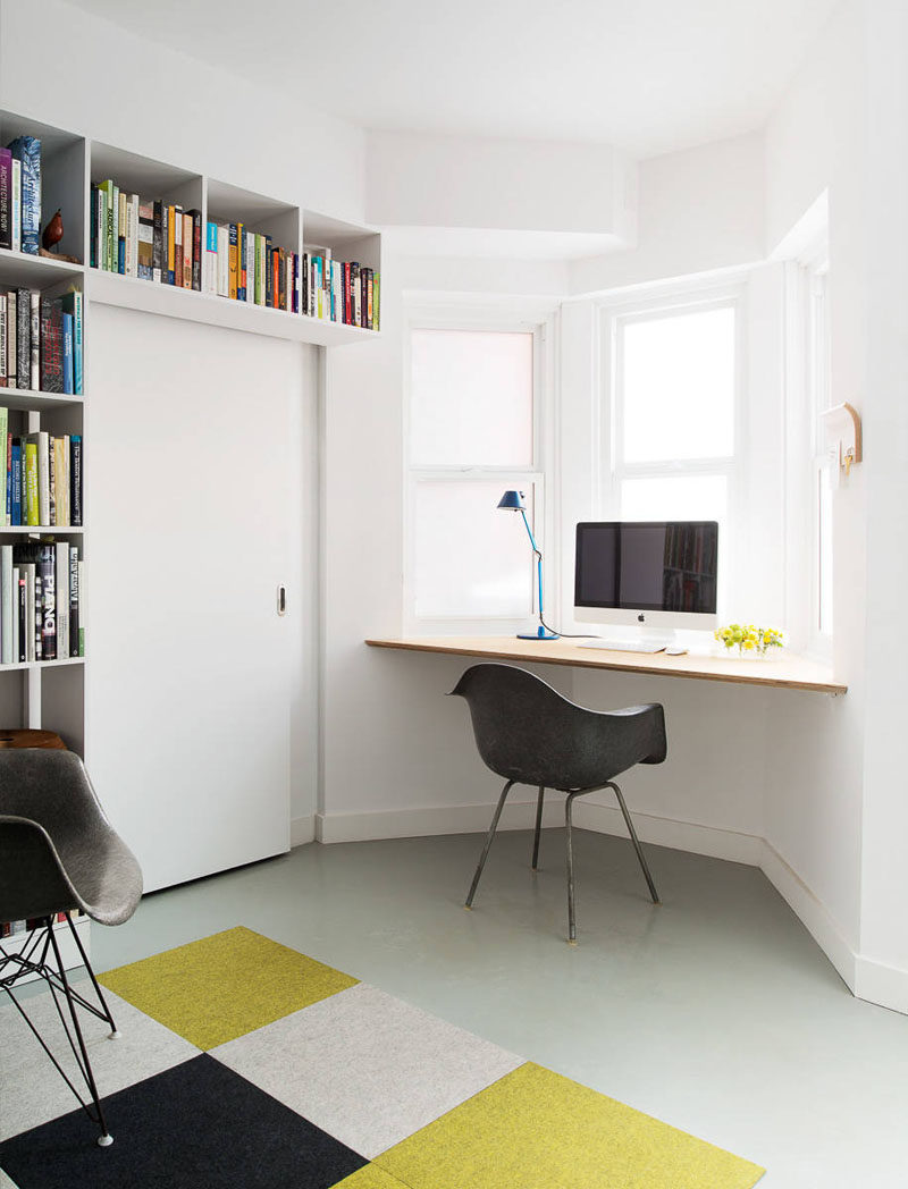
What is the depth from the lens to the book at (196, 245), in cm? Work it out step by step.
Edges: (196, 210), (197, 290)
Physical span across the view: about 26.1 cm
Apparent span = sqrt((197 - 196)^2 + (290 - 210)^2) = 80 px
Focal length: about 950 px
Depth = focal length * physical span / apparent span = 950 * 26.1 / 80 = 309.9 cm
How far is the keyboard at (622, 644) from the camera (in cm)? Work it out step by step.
Edges: (578, 643), (666, 648)
Physical span across the view: about 34.0 cm
Apparent span = sqrt((666 - 578)^2 + (648 - 643)^2) = 88 px
Depth = focal length * physical span / apparent span = 950 * 34.0 / 88 = 367.0 cm
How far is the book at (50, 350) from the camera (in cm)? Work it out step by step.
Edges: (51, 297), (51, 393)
Physical span across the view: about 27.6 cm
Apparent span = 393 - 297 = 96 px
Depth = focal length * physical span / apparent span = 950 * 27.6 / 96 = 273.1 cm
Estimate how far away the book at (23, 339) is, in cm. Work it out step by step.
Edges: (23, 289), (23, 388)
Physical span across the view: about 27.9 cm
Apparent span = 388 - 289 = 99 px
Depth = focal length * physical span / apparent span = 950 * 27.9 / 99 = 267.7 cm
